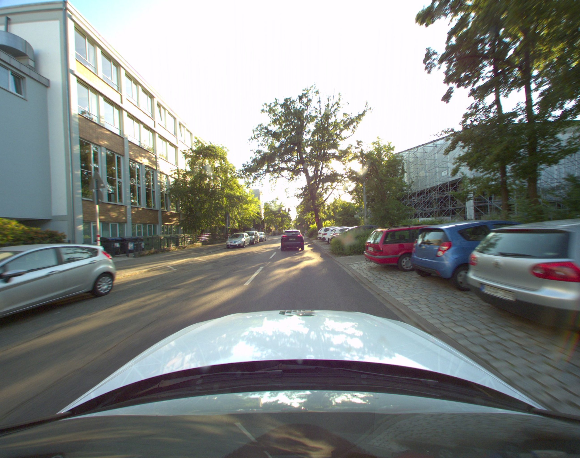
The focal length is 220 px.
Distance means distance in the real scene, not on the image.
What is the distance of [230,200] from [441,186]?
3316cm

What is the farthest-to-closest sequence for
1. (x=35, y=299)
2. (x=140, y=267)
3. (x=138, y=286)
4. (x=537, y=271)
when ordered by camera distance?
(x=140, y=267), (x=138, y=286), (x=35, y=299), (x=537, y=271)

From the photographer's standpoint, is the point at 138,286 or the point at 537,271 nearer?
the point at 537,271

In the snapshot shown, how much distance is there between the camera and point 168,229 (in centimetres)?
2641

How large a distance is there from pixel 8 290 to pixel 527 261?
8376 millimetres

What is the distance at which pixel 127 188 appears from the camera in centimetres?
2000

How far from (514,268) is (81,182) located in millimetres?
22371

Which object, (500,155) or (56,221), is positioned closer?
(500,155)

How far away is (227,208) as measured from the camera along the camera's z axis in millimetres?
23974

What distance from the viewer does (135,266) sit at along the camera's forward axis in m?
11.2

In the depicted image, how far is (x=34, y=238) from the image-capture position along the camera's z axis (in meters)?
9.53

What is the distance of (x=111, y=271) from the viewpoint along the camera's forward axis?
6.06m

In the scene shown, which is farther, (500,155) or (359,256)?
(359,256)

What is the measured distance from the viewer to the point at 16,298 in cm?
399

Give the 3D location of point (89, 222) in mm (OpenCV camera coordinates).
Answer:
(-15342, -411, 16298)

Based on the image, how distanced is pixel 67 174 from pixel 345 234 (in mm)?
19535

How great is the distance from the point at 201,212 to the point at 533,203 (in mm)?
25695

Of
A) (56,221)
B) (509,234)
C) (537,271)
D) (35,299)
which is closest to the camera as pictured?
(537,271)

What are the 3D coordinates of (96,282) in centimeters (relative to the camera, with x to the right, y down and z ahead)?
(-510, 140, 559)

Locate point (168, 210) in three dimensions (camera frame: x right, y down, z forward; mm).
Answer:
(-15424, -2097, 26614)

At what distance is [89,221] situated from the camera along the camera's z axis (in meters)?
16.3

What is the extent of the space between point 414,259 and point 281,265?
5164 mm

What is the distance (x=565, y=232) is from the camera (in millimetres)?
2684
